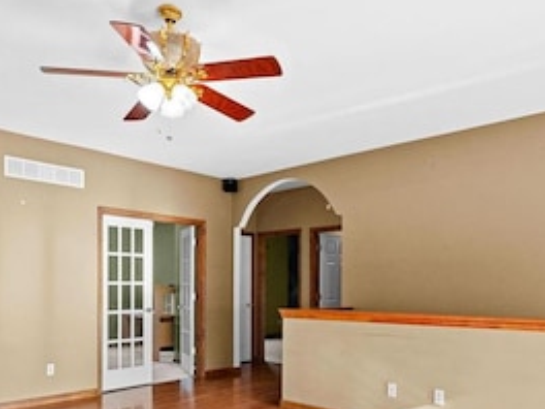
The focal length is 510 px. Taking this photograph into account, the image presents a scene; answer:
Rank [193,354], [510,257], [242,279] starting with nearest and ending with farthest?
[510,257], [193,354], [242,279]

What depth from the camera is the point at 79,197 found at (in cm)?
564

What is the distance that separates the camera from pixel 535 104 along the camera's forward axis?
4431mm

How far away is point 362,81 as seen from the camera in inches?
158

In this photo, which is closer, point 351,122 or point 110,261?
point 351,122

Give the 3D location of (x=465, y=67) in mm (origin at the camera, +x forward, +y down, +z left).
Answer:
(3724, -905, -1332)

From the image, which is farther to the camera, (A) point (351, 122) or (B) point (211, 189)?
(B) point (211, 189)

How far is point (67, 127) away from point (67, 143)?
23.4 inches

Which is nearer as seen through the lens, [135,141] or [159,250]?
[135,141]

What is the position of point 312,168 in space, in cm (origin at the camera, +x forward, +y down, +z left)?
(638, -38, -49)

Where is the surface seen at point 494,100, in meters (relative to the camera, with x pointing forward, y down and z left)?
(4.33, -0.80, -1.80)

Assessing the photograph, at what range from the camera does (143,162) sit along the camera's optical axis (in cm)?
630

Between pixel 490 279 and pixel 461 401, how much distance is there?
1.39 m

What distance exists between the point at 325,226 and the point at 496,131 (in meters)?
3.13

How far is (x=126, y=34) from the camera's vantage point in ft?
8.36

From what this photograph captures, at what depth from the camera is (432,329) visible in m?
4.03

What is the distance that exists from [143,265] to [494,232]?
3.96m

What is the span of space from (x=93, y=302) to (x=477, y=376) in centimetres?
401

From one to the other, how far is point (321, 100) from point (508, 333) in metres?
2.33

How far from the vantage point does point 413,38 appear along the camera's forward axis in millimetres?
3327

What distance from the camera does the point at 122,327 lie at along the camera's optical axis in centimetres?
595

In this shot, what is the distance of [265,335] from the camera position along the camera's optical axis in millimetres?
8163

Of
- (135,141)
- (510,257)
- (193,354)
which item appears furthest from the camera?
(193,354)
